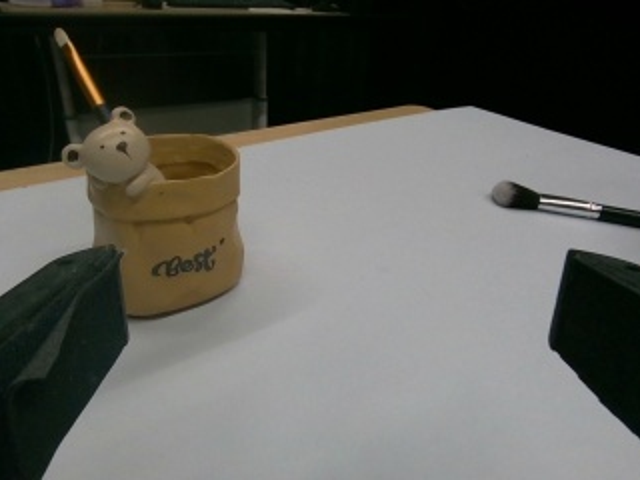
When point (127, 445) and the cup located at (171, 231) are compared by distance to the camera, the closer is point (127, 445).
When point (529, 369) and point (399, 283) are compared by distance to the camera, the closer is point (529, 369).
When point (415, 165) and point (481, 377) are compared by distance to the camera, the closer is point (481, 377).
